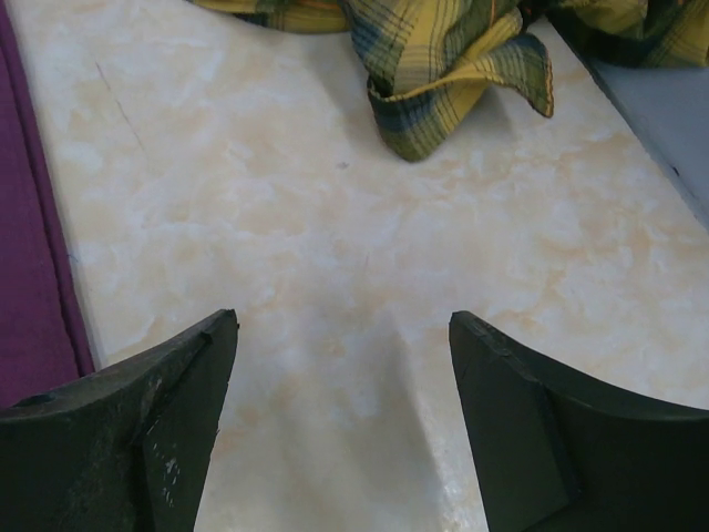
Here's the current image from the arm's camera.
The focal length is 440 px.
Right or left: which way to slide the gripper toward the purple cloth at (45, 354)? left
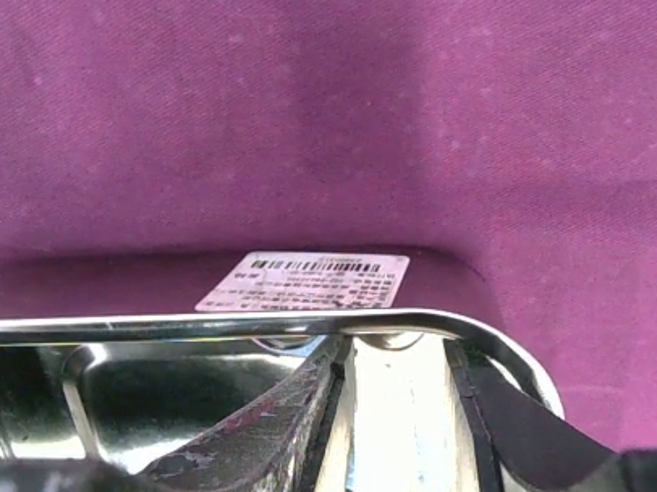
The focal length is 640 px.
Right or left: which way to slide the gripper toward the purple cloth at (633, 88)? right
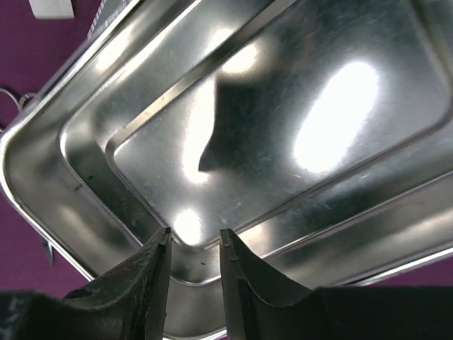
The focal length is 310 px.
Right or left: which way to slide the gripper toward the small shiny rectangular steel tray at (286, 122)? right
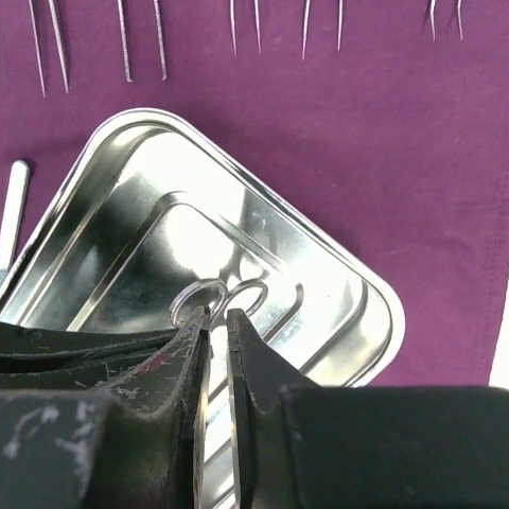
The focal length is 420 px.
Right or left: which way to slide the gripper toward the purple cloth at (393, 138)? right
